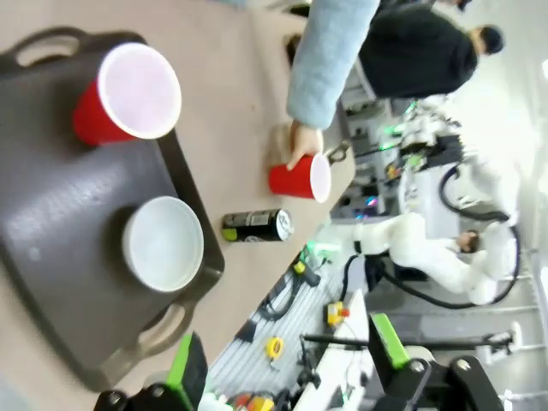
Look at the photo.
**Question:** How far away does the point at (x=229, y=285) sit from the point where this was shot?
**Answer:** 53.0 centimeters

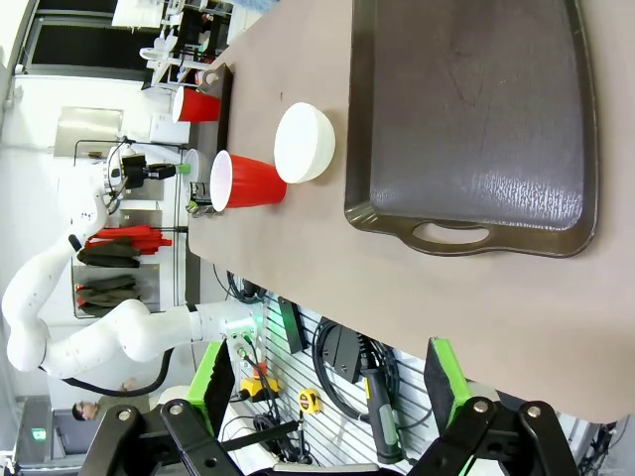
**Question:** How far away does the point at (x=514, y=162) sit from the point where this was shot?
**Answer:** 27.4 centimeters

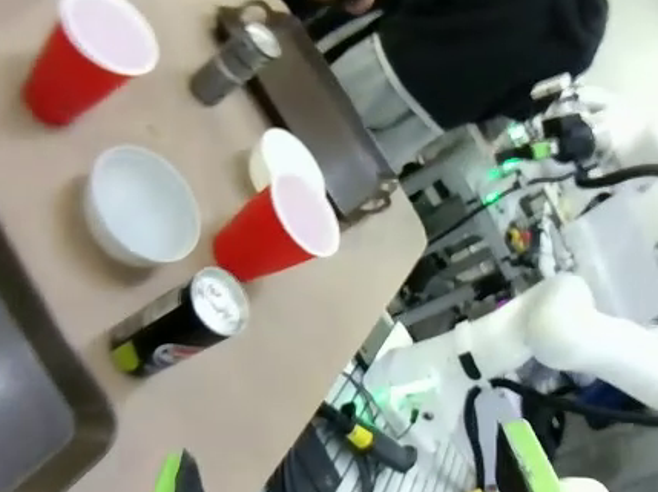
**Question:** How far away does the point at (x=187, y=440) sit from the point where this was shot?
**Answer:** 42.3 centimeters

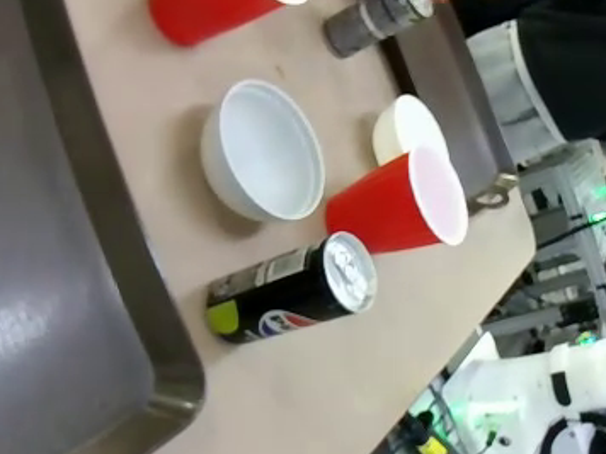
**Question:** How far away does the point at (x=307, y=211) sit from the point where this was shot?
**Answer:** 48.5 centimeters

